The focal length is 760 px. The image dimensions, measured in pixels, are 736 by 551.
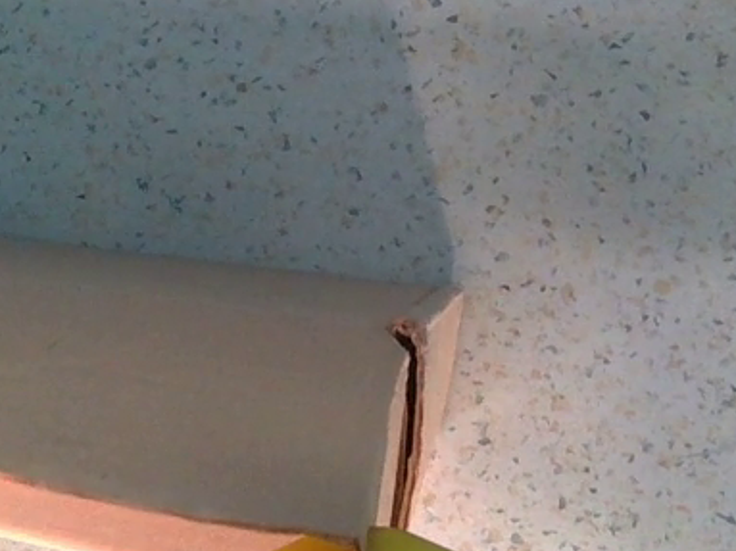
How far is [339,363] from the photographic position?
0.123 metres

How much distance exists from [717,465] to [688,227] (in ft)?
0.206

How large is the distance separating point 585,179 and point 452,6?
59 mm

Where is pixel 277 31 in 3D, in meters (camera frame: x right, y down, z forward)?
(-0.026, -0.069, 0.214)

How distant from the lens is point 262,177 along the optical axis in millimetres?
215

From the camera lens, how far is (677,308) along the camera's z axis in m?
0.198

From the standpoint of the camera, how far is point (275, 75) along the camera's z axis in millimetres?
215

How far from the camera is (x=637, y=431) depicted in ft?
0.655

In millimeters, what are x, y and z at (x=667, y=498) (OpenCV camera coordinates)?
(79, 59, 199)

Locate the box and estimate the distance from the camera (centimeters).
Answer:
[81, 379], 11.2 centimeters

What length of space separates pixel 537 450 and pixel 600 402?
2.1 cm

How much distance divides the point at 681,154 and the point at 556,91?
36 mm

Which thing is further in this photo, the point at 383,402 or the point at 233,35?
the point at 233,35

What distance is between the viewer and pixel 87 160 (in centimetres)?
22.3

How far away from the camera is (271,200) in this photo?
0.215 meters

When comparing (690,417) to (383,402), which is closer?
(383,402)

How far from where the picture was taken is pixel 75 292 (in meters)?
0.154
